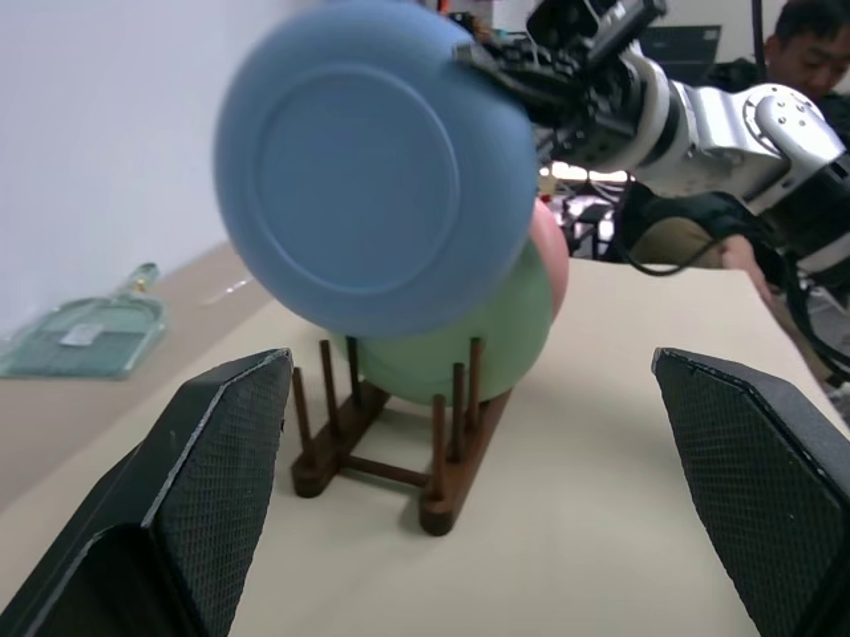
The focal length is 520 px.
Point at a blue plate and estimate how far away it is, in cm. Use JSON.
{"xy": [438, 159], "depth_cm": 20.6}
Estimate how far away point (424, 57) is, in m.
0.197
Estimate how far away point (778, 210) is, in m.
0.308
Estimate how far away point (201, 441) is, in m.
0.065
